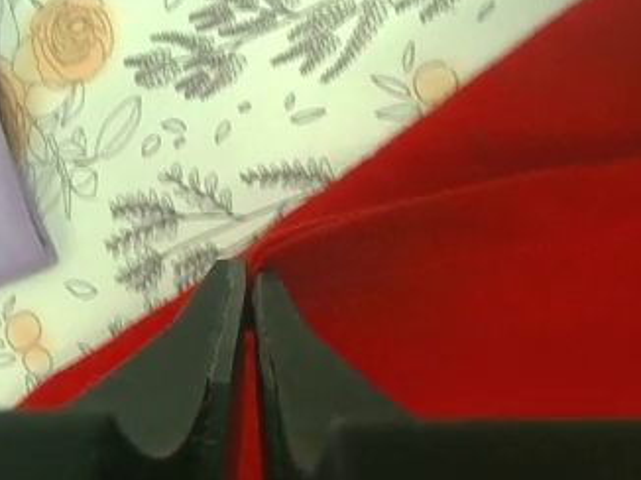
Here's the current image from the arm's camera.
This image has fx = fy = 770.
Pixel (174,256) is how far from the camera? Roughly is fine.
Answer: About 21 cm from the camera.
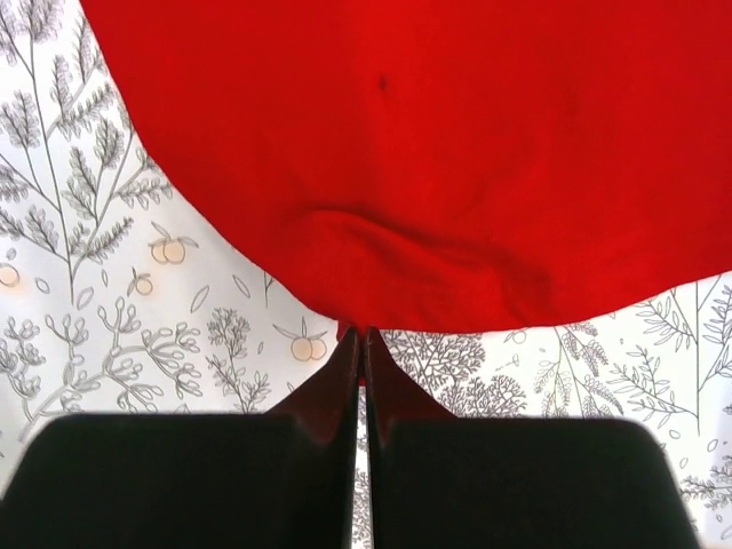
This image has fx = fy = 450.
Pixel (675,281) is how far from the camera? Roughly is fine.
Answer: About 18 cm from the camera.
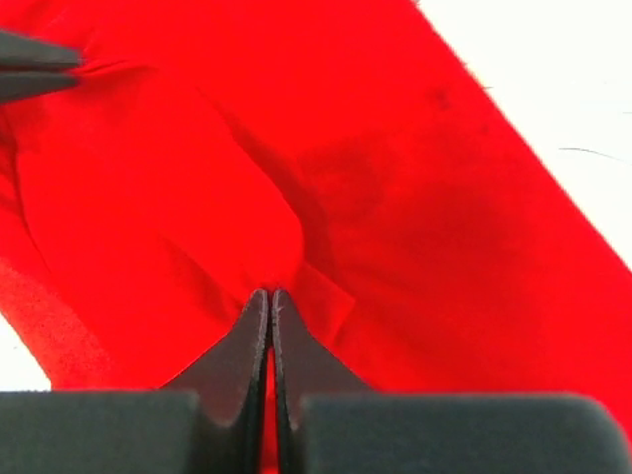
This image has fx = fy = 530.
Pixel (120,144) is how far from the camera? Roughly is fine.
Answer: About 21 cm from the camera.
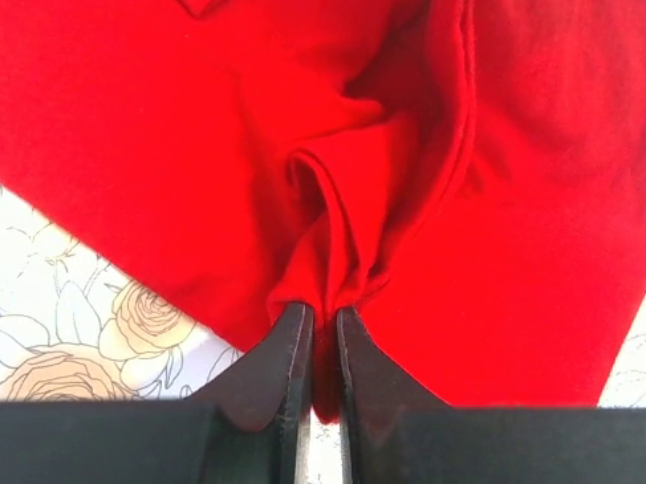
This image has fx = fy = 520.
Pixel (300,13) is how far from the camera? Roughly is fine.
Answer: About 17 cm from the camera.
